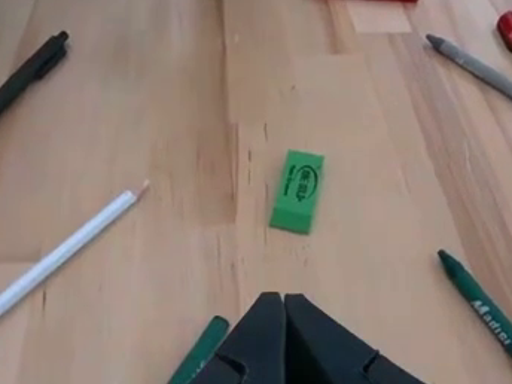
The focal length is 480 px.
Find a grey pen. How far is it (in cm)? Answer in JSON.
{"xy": [482, 72], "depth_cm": 31.0}
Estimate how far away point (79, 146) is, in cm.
27.0
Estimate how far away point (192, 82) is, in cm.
30.4
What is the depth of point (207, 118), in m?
0.28
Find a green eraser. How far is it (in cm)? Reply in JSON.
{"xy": [298, 194], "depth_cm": 24.4}
